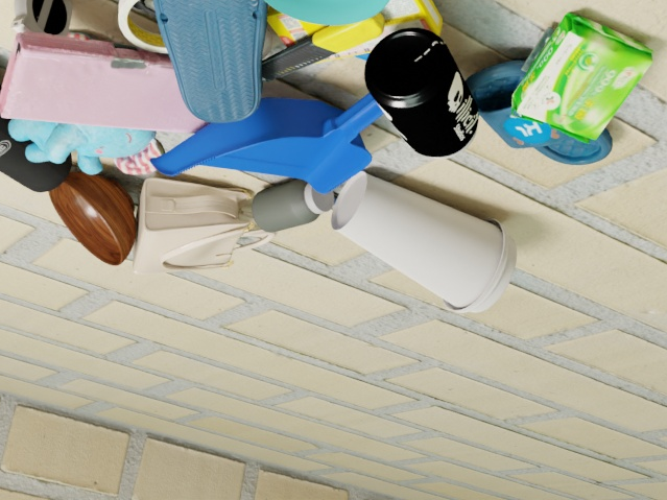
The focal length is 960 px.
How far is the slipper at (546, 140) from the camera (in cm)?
99.5
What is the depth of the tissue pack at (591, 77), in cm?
90.2
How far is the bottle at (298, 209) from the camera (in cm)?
124.6
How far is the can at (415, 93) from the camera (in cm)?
90.2
